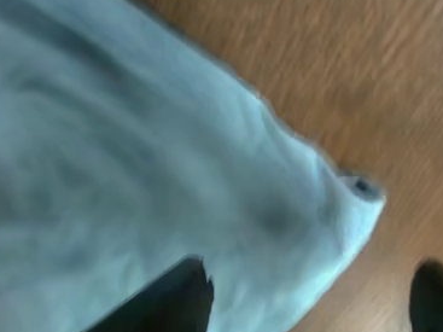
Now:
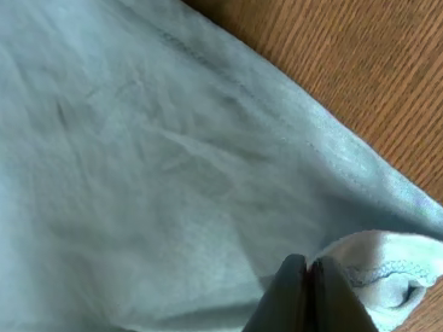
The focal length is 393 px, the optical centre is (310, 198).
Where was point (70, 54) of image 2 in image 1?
out of view
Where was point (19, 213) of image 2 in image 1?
out of view
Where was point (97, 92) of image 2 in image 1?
out of view
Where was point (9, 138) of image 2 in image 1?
out of view
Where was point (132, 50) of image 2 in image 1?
out of view
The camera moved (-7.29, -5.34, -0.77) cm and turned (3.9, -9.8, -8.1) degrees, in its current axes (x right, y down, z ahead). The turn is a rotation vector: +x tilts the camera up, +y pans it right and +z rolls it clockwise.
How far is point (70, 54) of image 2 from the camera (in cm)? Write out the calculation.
Match in image 1: out of view, so can't triangulate
Estimated depth ≈ 18.6 cm
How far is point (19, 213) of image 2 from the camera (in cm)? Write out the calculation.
Match in image 1: out of view, so can't triangulate
Estimated depth ≈ 26.8 cm
